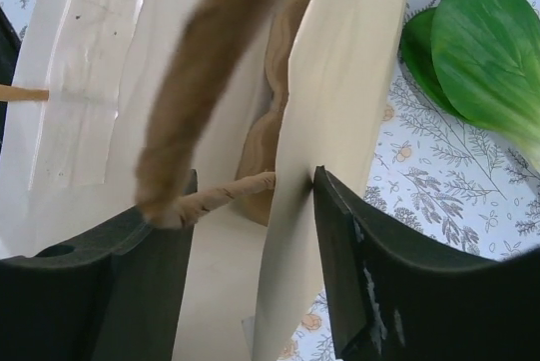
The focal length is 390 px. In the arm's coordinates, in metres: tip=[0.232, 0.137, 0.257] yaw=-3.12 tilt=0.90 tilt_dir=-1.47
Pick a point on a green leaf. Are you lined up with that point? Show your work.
Green leaf: pixel (490, 51)
Where the gripper would land, going straight down: (280, 153)
Error right in the image ~ 0.170 m
Error up in the image ~ 0.086 m
Image right, in the arm's axes = (cos(yaw), sin(yaw)) = (cos(-3.12), sin(-3.12)) = (-1.000, -0.022)
Image up, in the arm's axes = (-sin(yaw), cos(yaw)) = (0.022, -1.000)
Move = error right * image right + error up * image up = 0.170 * (-1.000, -0.022) + 0.086 * (0.022, -1.000) = (-0.168, -0.090) m
New position = tip + move = (0.232, 0.137) + (-0.168, -0.090) = (0.064, 0.047) m
Length of the move = sqrt((-0.168)**2 + (-0.090)**2) = 0.191 m
Lined up (within 0.02 m)? 0.191 >= 0.02, so no
